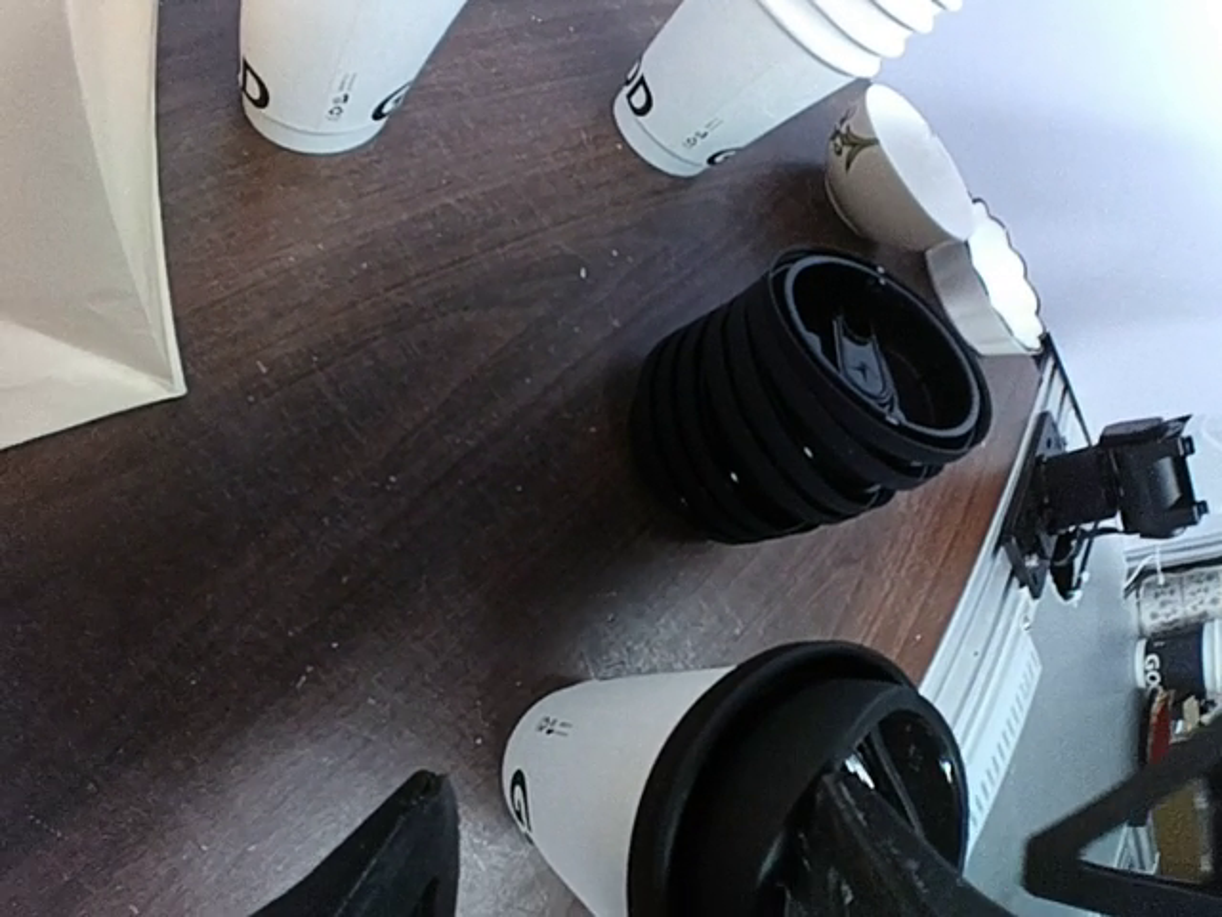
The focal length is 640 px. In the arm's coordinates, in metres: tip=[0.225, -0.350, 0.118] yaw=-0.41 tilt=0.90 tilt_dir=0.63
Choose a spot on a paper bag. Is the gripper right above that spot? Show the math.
Paper bag: at (86, 325)
Where the gripper would land: (620, 805)
Error right in the picture ~ -0.114 m
Error up in the picture ~ 0.088 m
Picture right, in the arm's axes = (cos(yaw), sin(yaw)) = (cos(-0.41), sin(-0.41)) = (0.917, -0.399)
Picture up, in the arm's axes = (-sin(yaw), cos(yaw)) = (0.399, 0.917)
Move = error right * picture right + error up * picture up = -0.114 * (0.917, -0.399) + 0.088 * (0.399, 0.917) = (-0.069, 0.126) m
New position = tip + move = (0.225, -0.350) + (-0.069, 0.126) = (0.156, -0.224) m
Distance to move = sqrt((-0.069)**2 + 0.126**2) = 0.144 m
Lined up (within 0.02 m)? 0.144 >= 0.02, so no
